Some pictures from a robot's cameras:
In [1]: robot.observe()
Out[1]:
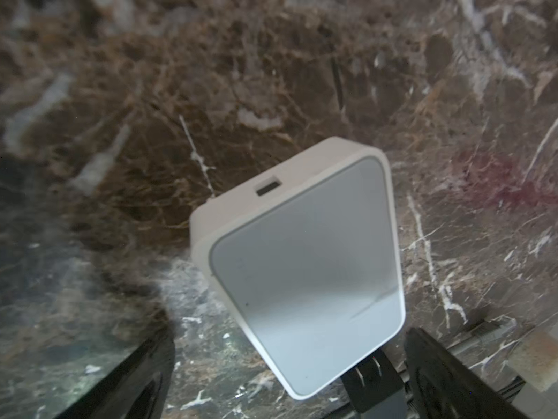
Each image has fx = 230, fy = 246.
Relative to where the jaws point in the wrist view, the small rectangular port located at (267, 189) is 2.3 inches up.
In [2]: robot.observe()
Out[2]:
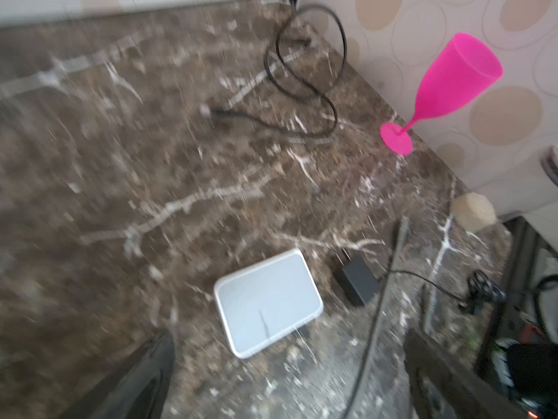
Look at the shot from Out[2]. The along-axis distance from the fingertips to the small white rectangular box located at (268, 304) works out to 4.4 inches.
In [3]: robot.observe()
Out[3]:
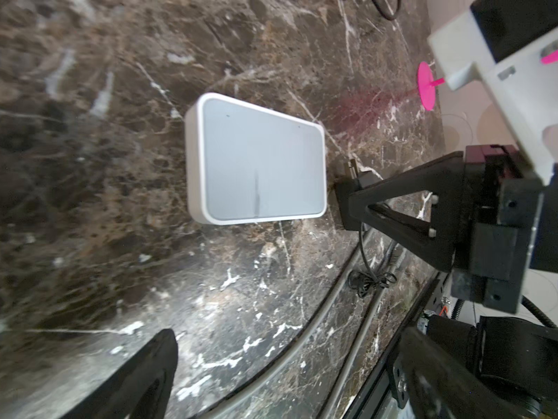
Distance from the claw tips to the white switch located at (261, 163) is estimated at 3.9 inches.
